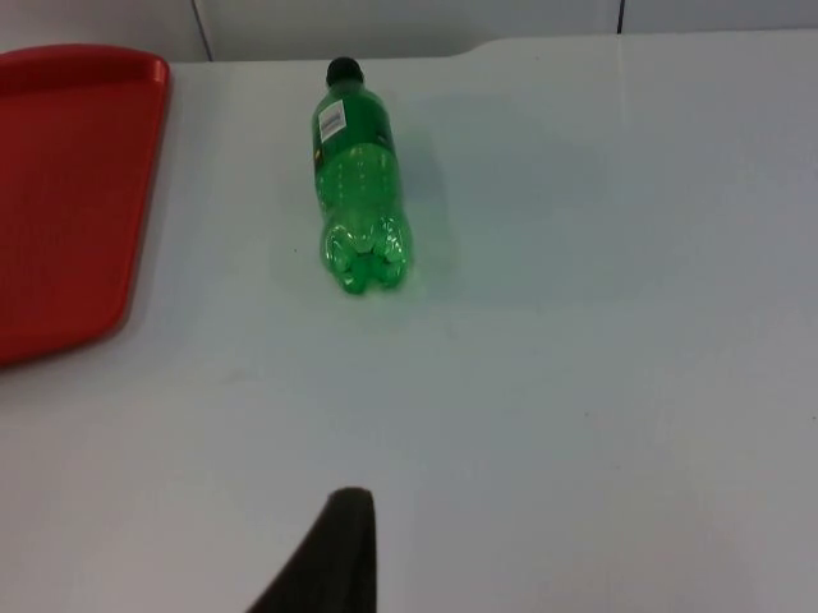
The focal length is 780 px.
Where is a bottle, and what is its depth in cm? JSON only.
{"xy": [367, 236], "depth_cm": 50.7}
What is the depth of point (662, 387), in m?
0.47
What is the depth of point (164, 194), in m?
0.63
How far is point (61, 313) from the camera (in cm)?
54.9
